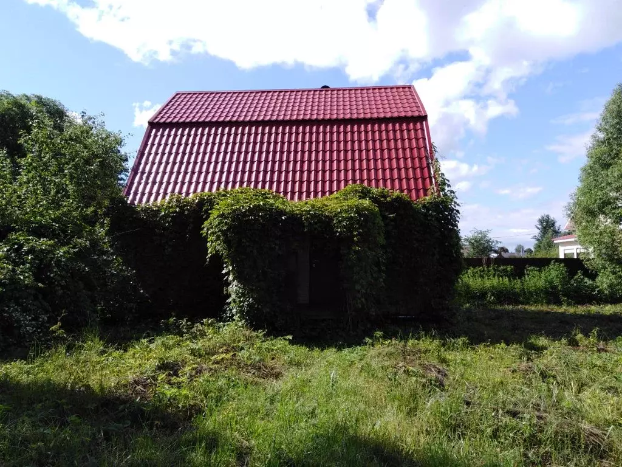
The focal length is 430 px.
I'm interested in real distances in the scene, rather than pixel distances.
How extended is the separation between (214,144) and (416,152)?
208 inches

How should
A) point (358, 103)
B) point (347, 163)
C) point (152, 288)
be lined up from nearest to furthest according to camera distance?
point (152, 288)
point (347, 163)
point (358, 103)

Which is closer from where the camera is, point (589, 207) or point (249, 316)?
point (249, 316)

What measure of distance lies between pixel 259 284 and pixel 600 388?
16.7 ft

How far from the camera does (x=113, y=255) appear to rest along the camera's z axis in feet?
29.0

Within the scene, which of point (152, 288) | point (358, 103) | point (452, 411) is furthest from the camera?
point (358, 103)

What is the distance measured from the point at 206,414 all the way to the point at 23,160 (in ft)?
25.5

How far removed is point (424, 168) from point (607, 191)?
10401 millimetres

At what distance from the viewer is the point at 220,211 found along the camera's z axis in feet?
25.8

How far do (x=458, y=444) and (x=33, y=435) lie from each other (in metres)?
3.47

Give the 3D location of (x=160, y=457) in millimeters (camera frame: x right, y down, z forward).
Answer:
(-1118, 1665, 3230)

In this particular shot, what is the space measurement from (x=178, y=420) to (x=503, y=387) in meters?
3.36

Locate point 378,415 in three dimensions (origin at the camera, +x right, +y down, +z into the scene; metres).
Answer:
(0.63, 1.70, 4.06)

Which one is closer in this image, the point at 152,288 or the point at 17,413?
the point at 17,413

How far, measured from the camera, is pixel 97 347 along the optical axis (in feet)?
19.9

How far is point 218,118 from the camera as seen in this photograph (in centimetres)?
1241

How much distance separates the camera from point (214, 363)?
18.2 ft

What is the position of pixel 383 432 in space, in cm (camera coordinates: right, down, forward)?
(62, 170, 373)

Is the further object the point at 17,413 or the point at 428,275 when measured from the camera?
the point at 428,275

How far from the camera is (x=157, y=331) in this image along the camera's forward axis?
7.78 meters

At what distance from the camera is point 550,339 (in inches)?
308

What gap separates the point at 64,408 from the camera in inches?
162

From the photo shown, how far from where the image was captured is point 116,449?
339cm
